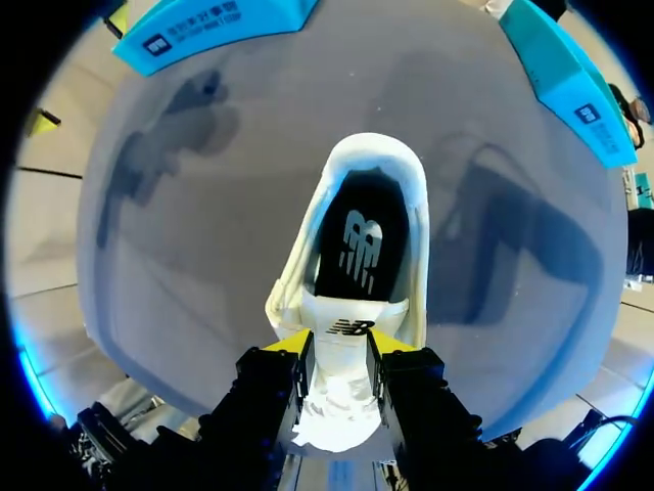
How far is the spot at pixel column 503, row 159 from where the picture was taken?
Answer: ~191mm
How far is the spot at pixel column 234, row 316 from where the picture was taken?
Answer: ~208mm
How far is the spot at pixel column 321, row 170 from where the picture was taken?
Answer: ~197mm
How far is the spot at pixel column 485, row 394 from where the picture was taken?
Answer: ~210mm
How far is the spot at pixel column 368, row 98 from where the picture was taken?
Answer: ~191mm
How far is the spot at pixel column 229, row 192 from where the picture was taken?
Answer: ~200mm
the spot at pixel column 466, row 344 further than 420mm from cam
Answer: no
